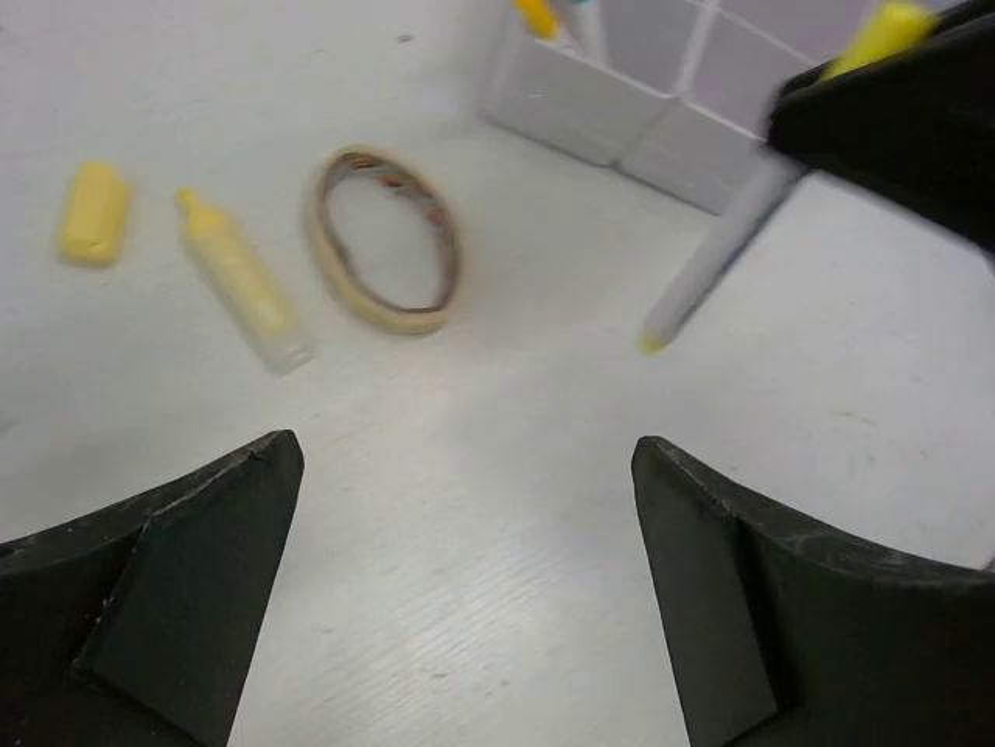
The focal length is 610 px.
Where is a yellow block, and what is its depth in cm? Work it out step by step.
Pixel: (95, 218)
Opposite edges: (84, 263), (106, 164)
Span in pixels = sqrt((106 - 84)**2 + (263 - 164)**2) = 101 px
Real span ~ 4.8 cm
Depth = focal length * real span / span in pixels = 610 * 4.8 / 101 = 29.0 cm
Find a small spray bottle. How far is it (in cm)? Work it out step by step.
Pixel: (251, 291)
Opposite edges: (181, 191), (299, 364)
Span in pixels = sqrt((299 - 181)**2 + (364 - 191)**2) = 209 px
Real span ~ 10.4 cm
Depth = focal length * real span / span in pixels = 610 * 10.4 / 209 = 30.4 cm
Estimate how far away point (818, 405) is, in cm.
40.3
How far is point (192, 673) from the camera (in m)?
0.098
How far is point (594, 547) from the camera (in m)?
0.327
